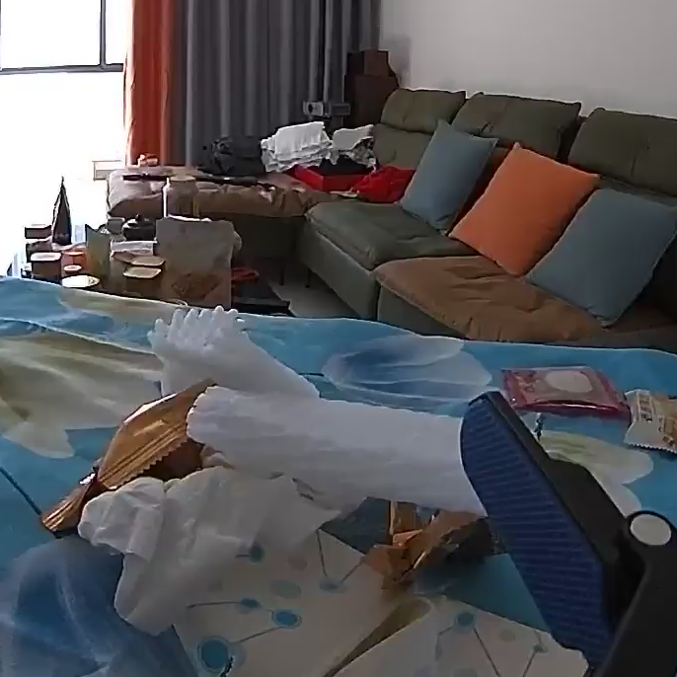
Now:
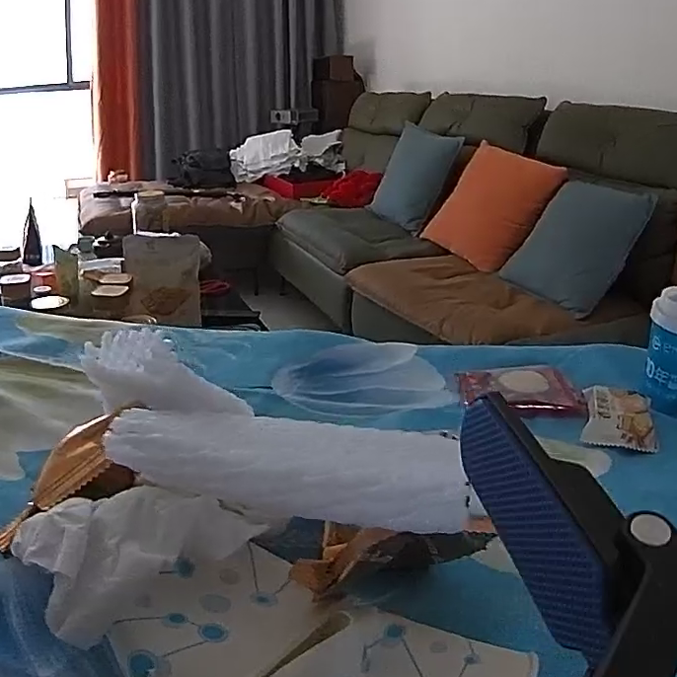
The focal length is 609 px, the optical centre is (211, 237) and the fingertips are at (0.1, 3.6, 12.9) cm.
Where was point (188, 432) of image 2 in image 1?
[267, 412]
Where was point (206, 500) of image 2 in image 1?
[284, 482]
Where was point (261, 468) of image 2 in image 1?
[342, 449]
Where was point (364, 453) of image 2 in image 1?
[437, 439]
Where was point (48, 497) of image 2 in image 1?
[116, 476]
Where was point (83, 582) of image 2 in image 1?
[158, 565]
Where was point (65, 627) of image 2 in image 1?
[136, 611]
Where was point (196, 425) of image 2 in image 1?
[271, 406]
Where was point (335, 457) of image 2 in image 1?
[411, 441]
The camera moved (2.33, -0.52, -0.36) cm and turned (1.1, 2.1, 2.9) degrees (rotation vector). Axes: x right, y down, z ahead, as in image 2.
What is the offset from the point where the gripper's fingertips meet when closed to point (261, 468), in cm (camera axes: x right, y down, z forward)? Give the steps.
In image 1: (342, 449)
Lens distortion: too large to triangulate
Depth ≈ 17.8 cm
Right of the camera ≈ 1.5 cm
Down from the camera ≈ 7.1 cm
Offset = (right, down, depth) - fingertips = (1.5, 7.1, 17.8) - (0.1, 3.6, 12.9) = (1.4, 3.5, 4.9) cm
Is that point where the fingertips would close? no
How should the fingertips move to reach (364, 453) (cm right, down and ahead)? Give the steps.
In image 1: (437, 439)
Lens distortion: too large to triangulate
Depth ≈ 18.2 cm
Right of the camera ≈ 4.9 cm
Down from the camera ≈ 6.9 cm
Offset = (right, down, depth) - fingertips = (4.9, 6.9, 18.2) - (0.1, 3.6, 12.9) = (4.8, 3.3, 5.3) cm
Is that point where the fingertips would close? no
